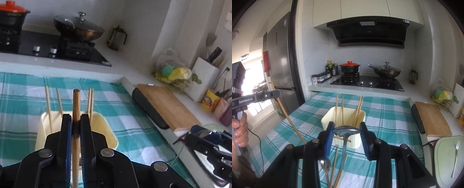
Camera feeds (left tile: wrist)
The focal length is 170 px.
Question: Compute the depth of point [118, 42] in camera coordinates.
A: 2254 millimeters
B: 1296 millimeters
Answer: B

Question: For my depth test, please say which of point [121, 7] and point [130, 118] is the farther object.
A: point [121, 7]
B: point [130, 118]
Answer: A

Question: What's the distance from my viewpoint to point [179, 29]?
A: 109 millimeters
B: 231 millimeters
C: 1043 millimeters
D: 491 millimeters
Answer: C

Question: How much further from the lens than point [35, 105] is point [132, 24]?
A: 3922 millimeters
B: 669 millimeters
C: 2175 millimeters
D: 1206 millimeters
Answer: B

